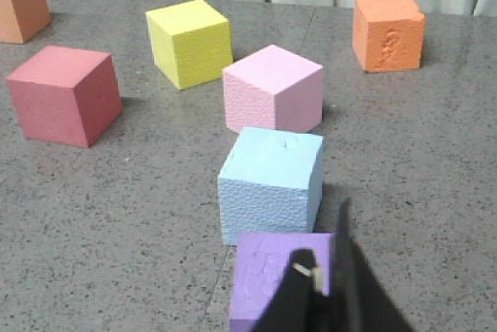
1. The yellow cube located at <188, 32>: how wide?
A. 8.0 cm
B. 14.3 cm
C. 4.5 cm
A
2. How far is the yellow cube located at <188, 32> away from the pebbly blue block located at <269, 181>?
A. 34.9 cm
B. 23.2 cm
B
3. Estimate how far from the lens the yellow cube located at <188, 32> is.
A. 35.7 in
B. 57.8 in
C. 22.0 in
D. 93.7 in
C
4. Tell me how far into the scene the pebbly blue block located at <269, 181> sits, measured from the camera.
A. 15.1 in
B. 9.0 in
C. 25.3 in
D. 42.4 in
A
